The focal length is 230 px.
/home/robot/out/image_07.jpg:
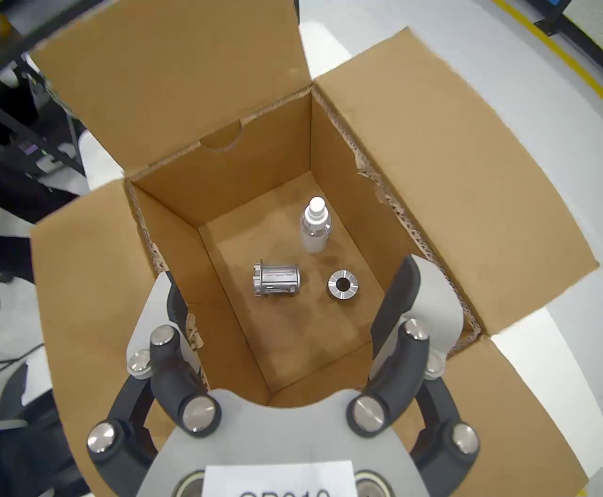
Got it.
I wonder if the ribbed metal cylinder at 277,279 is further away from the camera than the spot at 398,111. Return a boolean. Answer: true
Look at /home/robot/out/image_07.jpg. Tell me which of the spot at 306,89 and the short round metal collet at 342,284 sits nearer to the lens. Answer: the spot at 306,89
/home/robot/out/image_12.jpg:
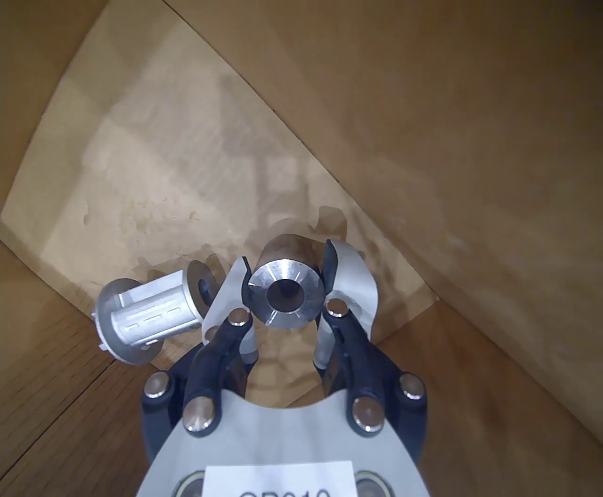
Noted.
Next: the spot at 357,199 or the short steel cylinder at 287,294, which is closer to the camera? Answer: the short steel cylinder at 287,294
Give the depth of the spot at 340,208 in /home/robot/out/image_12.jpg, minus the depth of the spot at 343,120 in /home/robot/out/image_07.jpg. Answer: -8.5 centimetres
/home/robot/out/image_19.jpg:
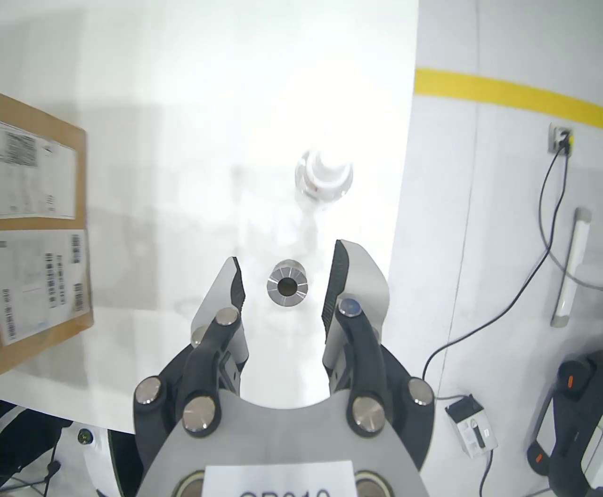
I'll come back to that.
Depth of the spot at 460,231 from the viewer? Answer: 77.4 centimetres
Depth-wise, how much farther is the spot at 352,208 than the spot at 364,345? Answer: 17.1 centimetres
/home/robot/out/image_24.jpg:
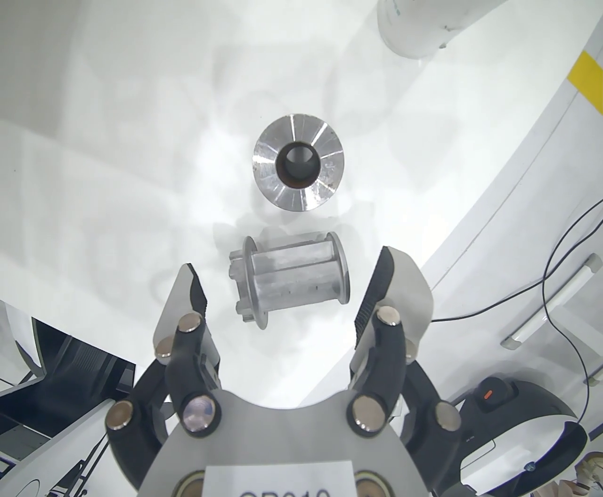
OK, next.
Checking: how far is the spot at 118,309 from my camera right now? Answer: 19.8 centimetres
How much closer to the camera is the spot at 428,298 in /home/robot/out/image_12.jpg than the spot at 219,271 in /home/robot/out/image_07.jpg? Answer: 19.3 centimetres
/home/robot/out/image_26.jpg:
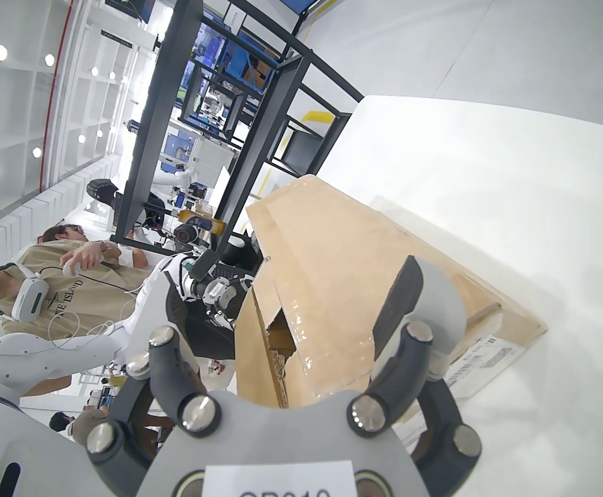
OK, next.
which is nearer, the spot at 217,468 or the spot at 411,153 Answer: the spot at 217,468
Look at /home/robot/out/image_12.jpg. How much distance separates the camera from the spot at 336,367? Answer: 7.8 centimetres
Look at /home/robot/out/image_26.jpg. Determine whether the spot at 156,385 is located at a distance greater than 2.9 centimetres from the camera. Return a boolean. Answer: true
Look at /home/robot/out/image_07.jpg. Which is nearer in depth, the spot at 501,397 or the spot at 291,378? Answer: the spot at 501,397
